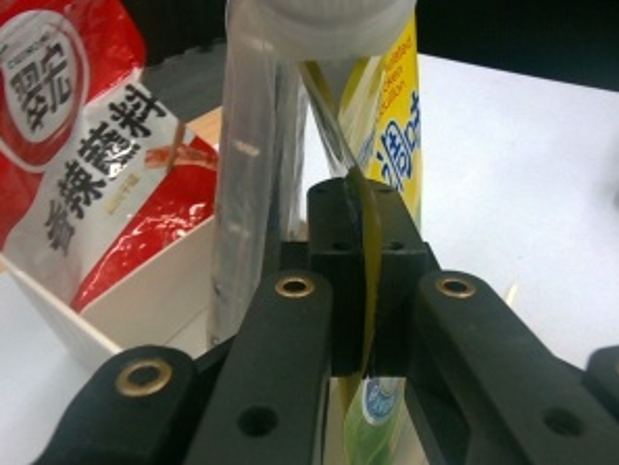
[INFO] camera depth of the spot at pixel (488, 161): 43.5 cm
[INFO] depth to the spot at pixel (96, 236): 25.7 cm
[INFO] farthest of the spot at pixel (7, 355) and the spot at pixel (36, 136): the spot at pixel (7, 355)
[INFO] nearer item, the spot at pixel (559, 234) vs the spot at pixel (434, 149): the spot at pixel (559, 234)
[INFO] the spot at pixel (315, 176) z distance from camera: 42.0 cm
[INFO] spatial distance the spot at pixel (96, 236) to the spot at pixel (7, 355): 10.6 cm
